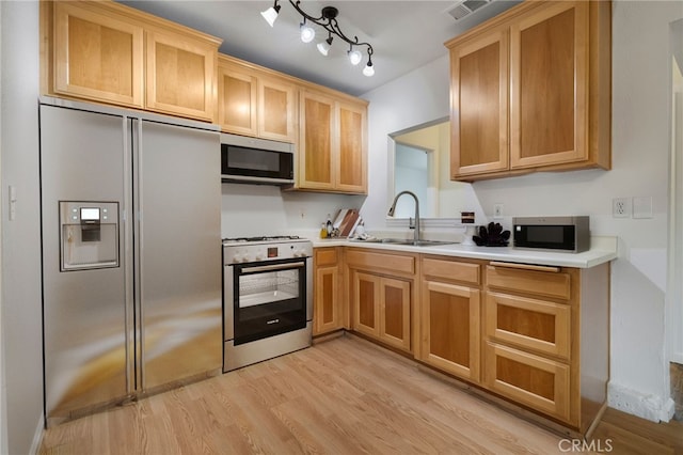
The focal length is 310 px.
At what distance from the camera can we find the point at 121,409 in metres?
1.90

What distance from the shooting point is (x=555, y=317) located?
1.63 meters

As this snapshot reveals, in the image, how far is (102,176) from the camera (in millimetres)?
1877

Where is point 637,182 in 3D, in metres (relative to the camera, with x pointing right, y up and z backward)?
(1.75, 0.27, -1.84)

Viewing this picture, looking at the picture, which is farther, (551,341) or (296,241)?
(296,241)

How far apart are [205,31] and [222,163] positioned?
1.05m

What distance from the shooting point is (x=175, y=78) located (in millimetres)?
2254

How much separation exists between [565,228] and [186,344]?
2535 mm

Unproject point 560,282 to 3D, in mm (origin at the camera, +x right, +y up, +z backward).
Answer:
(1126, -282, -1600)

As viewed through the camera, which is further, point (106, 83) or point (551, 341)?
point (106, 83)

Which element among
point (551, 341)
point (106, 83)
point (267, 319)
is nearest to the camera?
point (551, 341)

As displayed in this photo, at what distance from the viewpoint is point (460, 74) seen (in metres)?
2.36

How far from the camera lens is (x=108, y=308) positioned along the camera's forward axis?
1.88 meters

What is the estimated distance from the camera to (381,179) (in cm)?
350

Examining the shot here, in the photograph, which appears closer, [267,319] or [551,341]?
[551,341]

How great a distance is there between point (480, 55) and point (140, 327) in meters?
2.95

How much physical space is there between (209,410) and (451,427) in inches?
55.6

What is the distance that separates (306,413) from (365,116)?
3017mm

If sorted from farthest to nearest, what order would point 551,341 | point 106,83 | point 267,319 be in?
point 267,319
point 106,83
point 551,341

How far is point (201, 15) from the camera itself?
7.48ft

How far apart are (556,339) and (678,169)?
1505mm

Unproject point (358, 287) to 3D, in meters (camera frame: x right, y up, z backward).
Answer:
(0.15, -0.56, -2.90)

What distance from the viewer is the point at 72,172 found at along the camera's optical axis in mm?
1790
